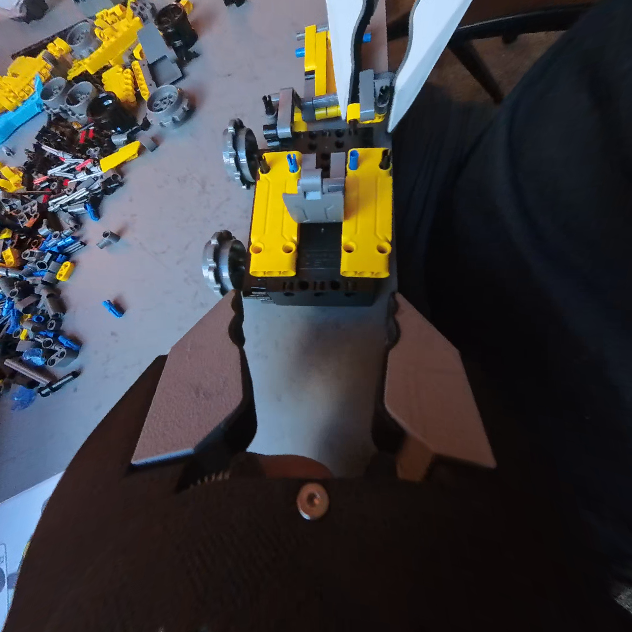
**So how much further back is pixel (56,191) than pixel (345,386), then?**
8.6 cm

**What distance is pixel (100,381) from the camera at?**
17.7 cm

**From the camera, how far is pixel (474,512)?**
5.0 cm

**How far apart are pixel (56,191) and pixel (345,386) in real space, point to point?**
29.7 cm

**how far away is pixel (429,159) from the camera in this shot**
26.0 cm

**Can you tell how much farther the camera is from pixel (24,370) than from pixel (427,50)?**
4.8 cm

